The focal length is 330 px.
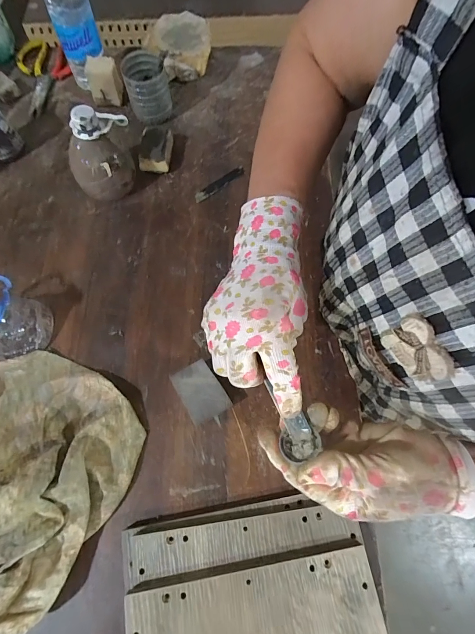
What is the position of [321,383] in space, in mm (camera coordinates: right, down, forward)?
(112, 89, 433)

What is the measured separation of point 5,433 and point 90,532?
159 mm

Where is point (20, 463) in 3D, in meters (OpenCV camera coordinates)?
(-0.253, 0.171, 0.373)

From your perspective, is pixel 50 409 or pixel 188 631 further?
pixel 50 409

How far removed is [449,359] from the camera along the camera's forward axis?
19.5cm

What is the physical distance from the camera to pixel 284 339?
22.7 cm

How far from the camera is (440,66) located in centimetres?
17.4

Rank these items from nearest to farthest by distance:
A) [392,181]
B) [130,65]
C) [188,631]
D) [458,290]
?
[458,290] < [392,181] < [188,631] < [130,65]

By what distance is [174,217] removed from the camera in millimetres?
524

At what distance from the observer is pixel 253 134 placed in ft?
1.911

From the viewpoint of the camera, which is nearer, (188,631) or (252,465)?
(188,631)

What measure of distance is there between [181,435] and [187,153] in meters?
0.452

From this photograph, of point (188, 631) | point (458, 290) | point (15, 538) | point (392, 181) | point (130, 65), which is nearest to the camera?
point (458, 290)

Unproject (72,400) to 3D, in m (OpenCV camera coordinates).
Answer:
(-0.211, 0.107, 0.410)

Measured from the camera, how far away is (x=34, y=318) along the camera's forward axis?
16.53 inches

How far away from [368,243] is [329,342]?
0.232m

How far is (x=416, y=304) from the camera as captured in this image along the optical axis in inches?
8.34

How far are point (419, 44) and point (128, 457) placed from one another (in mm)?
431

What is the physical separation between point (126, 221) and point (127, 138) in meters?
0.180

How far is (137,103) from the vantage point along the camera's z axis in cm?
54.7

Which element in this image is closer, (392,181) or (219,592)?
(392,181)

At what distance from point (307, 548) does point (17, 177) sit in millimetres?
665

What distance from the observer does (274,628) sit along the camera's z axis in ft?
0.987
